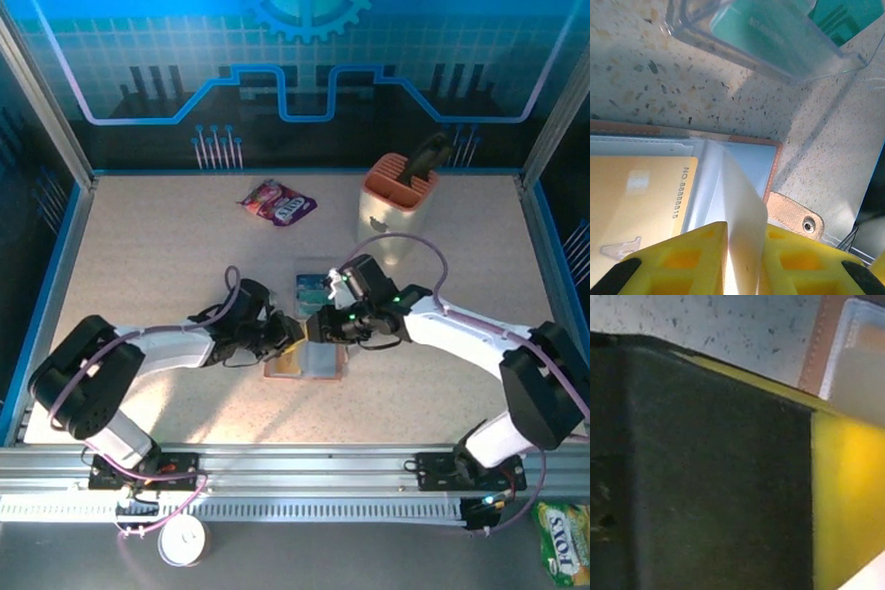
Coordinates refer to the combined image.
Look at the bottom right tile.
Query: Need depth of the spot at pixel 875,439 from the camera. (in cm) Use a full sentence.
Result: The z-distance from the camera to the spot at pixel 875,439 is 10.7 cm.
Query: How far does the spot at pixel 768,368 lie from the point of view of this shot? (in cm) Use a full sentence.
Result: Seen from the camera, the spot at pixel 768,368 lies at a depth of 22.7 cm.
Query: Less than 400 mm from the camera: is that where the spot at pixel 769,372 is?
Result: yes
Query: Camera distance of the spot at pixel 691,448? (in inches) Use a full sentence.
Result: Relative to the camera, the spot at pixel 691,448 sits at a depth of 4.1 in.
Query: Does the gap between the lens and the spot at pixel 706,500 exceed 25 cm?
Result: no
